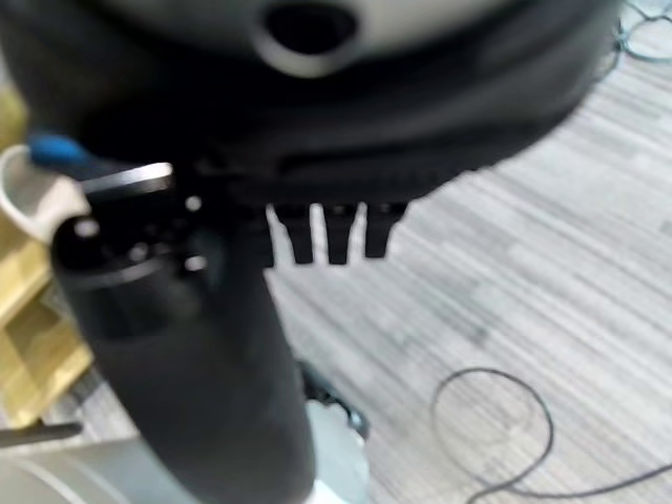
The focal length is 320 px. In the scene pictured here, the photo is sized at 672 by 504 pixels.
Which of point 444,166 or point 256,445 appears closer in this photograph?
point 444,166

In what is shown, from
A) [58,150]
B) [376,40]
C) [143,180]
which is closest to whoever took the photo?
[376,40]

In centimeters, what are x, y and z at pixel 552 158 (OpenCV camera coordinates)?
(43.7, -21.3, 63.3)

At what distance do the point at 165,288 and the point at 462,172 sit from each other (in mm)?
66

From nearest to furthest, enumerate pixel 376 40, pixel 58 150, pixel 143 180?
pixel 376 40, pixel 143 180, pixel 58 150

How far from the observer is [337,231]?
0.109 metres

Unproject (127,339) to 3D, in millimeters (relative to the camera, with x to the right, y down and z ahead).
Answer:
(-45, 16, 69)

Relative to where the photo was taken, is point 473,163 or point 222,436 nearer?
point 473,163

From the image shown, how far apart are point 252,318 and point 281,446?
0.170 feet

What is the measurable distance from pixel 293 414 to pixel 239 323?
0.045 metres

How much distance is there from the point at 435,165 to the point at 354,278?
573 millimetres

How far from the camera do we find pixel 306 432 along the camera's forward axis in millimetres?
118

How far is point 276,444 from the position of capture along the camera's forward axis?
104mm

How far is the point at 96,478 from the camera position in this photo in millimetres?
116

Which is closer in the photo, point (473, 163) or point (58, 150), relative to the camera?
point (473, 163)

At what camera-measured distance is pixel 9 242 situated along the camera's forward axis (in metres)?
0.451

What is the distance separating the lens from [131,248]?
0.223ft

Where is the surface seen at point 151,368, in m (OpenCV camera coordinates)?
(-0.043, 0.024, 0.073)

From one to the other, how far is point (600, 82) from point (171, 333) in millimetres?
930

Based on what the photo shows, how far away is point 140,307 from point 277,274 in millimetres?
608

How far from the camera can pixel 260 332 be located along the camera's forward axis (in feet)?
0.289

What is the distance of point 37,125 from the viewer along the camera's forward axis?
0.279 ft

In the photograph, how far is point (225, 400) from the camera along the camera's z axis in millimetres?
84
